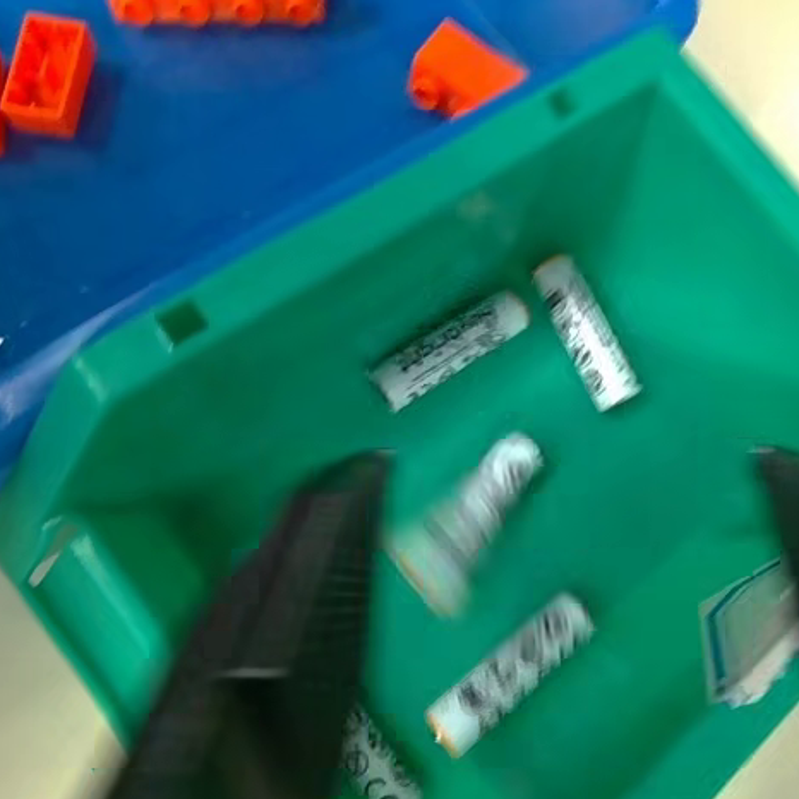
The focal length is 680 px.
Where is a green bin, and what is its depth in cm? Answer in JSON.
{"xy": [107, 487], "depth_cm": 12.4}
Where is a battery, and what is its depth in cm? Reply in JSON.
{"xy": [472, 707], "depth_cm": 17.6}
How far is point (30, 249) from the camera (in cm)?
18.1
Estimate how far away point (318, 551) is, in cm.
6.8
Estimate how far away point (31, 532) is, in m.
0.119
